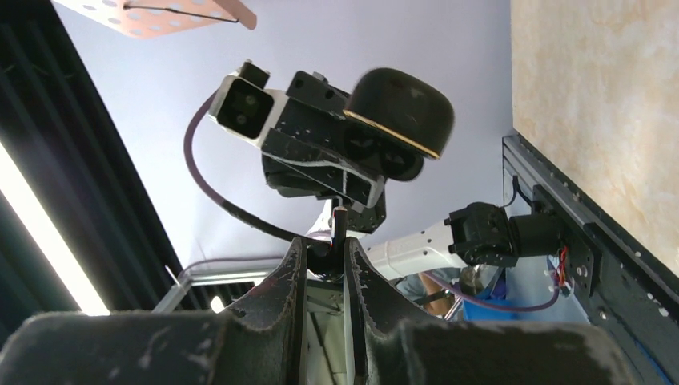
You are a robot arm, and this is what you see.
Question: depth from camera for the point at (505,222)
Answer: 0.503m

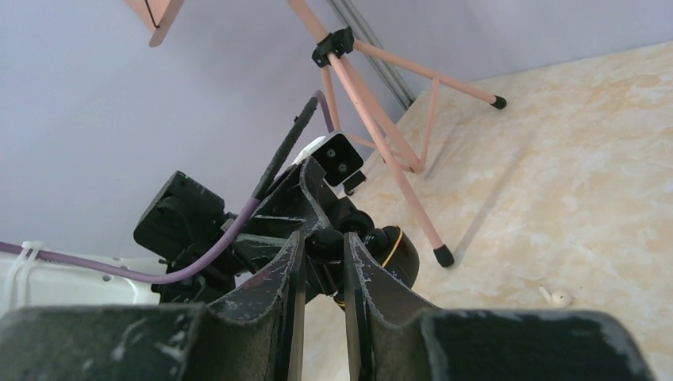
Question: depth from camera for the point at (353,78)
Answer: 0.467m

